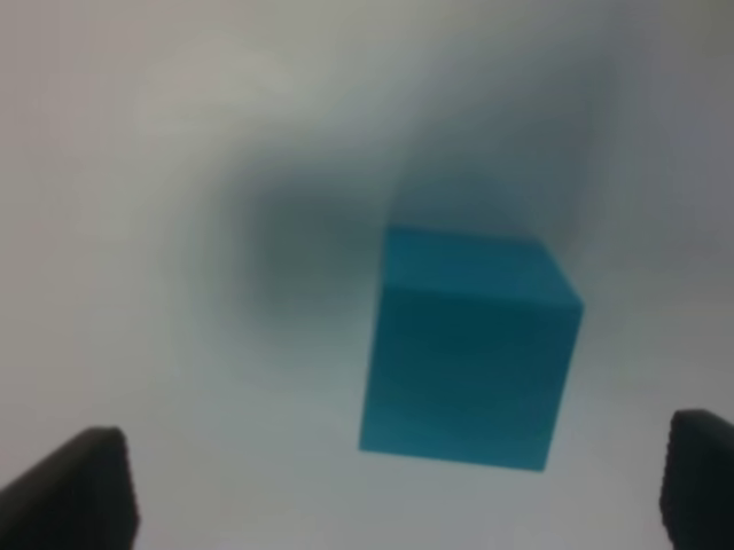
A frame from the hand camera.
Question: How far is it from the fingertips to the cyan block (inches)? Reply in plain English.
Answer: Roughly 1.4 inches.

